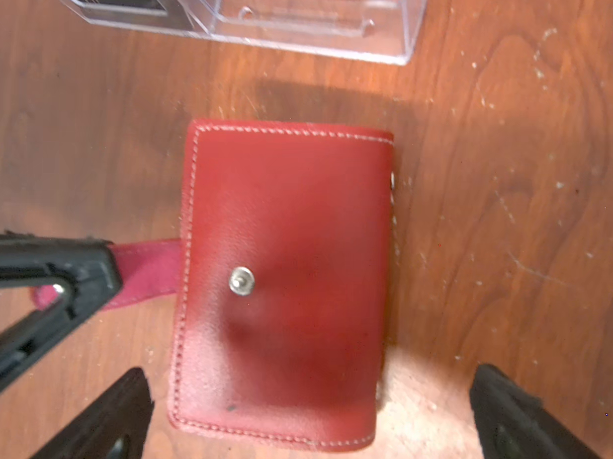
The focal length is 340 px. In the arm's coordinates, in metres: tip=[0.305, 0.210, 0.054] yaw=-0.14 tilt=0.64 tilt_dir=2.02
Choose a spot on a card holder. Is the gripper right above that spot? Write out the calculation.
Card holder: at (286, 265)
Where the gripper would land: (327, 359)
Offset right in the image ~ -0.013 m
Offset up in the image ~ 0.028 m
Image right, in the arm's axes = (cos(yaw), sin(yaw)) = (cos(-0.14), sin(-0.14)) = (0.990, -0.140)
Image up, in the arm's axes = (-sin(yaw), cos(yaw)) = (0.140, 0.990)
Move = offset right * image right + offset up * image up = -0.013 * (0.990, -0.140) + 0.028 * (0.140, 0.990) = (-0.009, 0.030) m
Goal = tip + move = (0.305, 0.210) + (-0.009, 0.030) = (0.296, 0.240) m
Length of the move = sqrt((-0.009)**2 + 0.030**2) = 0.031 m
Lined up (within 0.02 m)? 0.031 >= 0.02, so no
